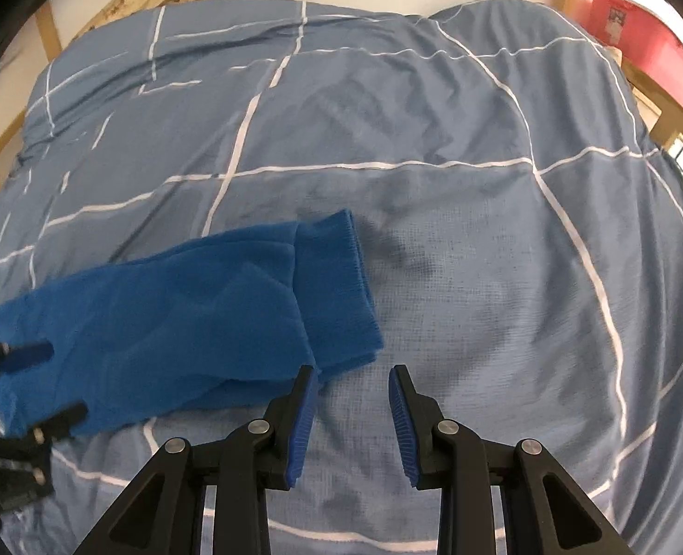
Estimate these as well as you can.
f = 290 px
- Which is closer: the point at (447, 188), the point at (193, 332)? Reply in plain English.
- Closer: the point at (193, 332)
- Which is closer: the point at (360, 416), the point at (255, 117)? Reply in plain English.
- Closer: the point at (360, 416)
- Which is closer: the ribbed cuff at pixel (341, 292), the point at (321, 144)? Reply in plain English.
- Closer: the ribbed cuff at pixel (341, 292)
- Which is closer: the point at (558, 427), the point at (304, 138)? Reply in plain English.
- Closer: the point at (558, 427)
- How far does the point at (558, 427) sit from the ribbed cuff at pixel (341, 292) in centimeters? Roughly is fine. Reply in plain English.
- That's roughly 16cm.
